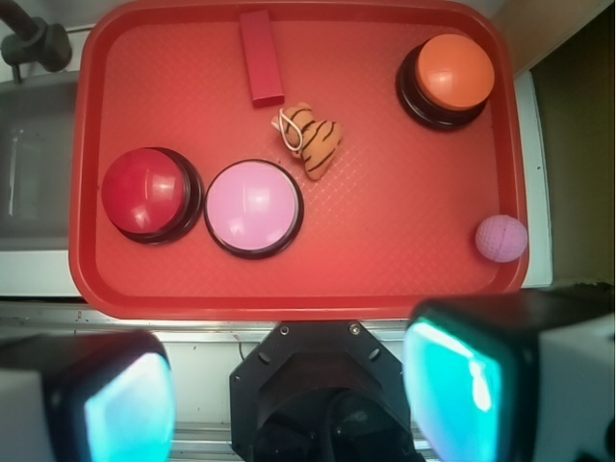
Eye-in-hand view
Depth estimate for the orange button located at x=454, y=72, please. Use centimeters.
26.3cm
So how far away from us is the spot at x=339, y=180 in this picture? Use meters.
0.293m
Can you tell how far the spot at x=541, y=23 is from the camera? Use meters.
0.242m
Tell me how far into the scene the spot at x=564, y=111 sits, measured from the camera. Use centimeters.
27.4cm
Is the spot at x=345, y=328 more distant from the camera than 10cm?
yes
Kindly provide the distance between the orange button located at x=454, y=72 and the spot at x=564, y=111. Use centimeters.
11.9cm
